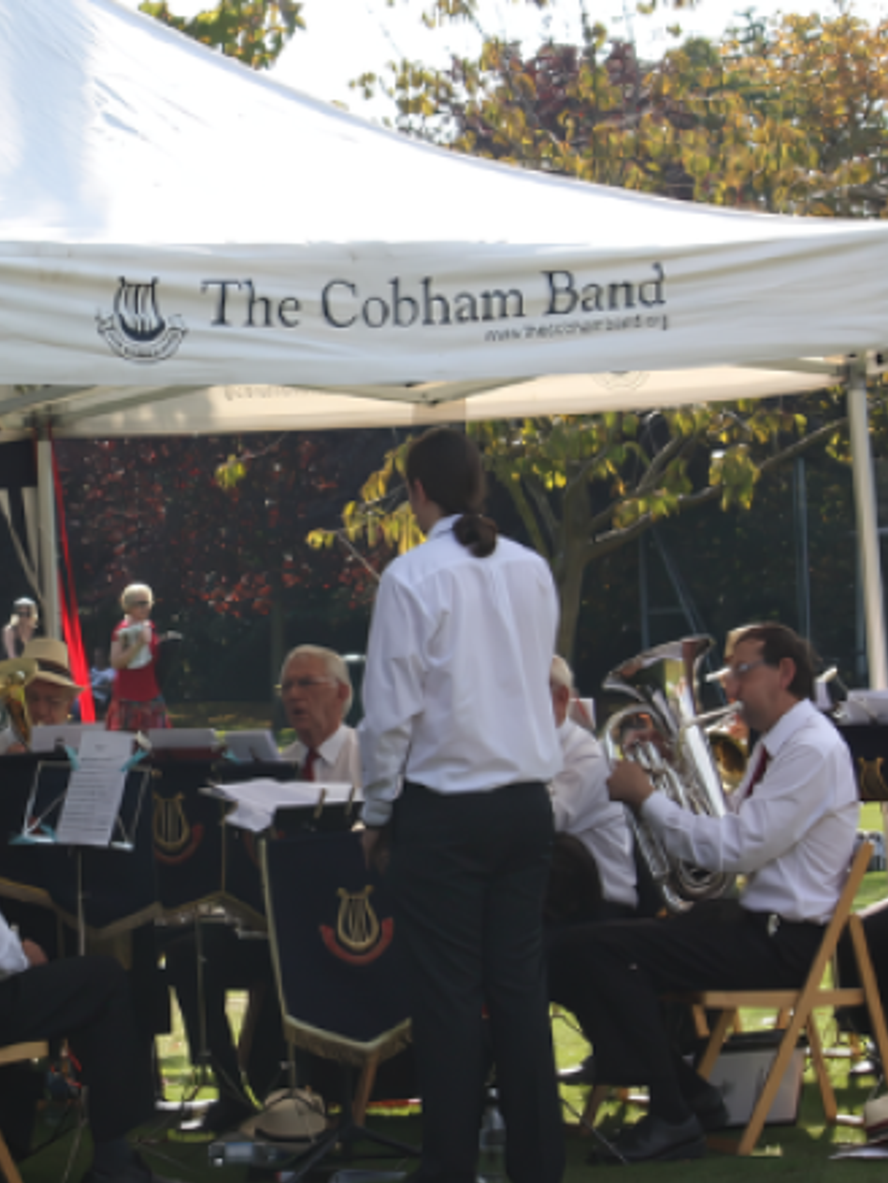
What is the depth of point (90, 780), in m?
10.992
